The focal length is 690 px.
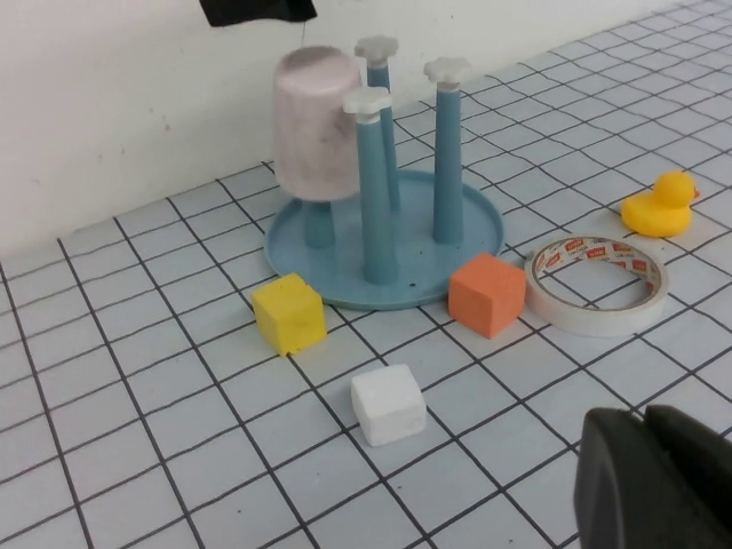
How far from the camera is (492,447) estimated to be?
1.268ft

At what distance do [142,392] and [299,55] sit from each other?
0.808ft

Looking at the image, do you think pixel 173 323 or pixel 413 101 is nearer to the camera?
pixel 173 323

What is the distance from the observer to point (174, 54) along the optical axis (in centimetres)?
59.9

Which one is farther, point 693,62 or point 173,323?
point 693,62

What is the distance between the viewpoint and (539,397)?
1.354ft

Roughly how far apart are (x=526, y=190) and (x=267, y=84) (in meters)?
0.264

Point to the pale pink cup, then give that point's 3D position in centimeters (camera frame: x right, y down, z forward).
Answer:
[317,120], at (-3.4, -10.5, 45.4)

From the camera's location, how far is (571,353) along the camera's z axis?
0.440m

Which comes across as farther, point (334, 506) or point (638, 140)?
point (638, 140)

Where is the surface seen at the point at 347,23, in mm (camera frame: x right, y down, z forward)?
(-22, -253, 687)

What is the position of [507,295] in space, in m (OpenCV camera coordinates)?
(0.088, 0.009, 0.443)

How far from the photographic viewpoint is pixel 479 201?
23.28 inches

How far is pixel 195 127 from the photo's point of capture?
0.645 meters

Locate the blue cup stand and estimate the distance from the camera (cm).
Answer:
(475,229), 55.7 cm

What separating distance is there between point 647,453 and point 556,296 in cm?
37.2

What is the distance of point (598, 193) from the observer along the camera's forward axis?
1.965 feet

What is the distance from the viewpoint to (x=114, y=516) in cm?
38.7

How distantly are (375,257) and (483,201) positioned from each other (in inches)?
5.67
